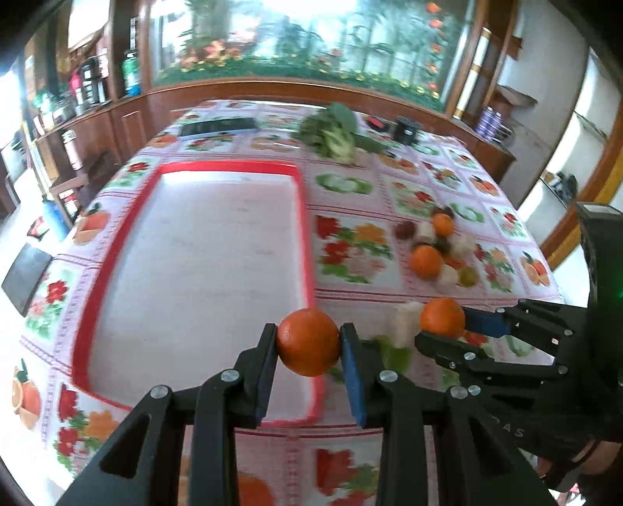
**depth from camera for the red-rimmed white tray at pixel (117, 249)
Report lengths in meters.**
About 0.193 m from the camera.

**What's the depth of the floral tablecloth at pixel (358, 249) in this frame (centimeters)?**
Depth: 26.1 cm.

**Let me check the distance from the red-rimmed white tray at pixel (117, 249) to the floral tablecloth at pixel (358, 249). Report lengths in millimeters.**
roughly 266 mm

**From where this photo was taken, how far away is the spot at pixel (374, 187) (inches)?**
13.4 in from the camera.

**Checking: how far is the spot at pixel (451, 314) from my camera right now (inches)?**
The depth is 5.5 in.

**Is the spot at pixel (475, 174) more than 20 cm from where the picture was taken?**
yes

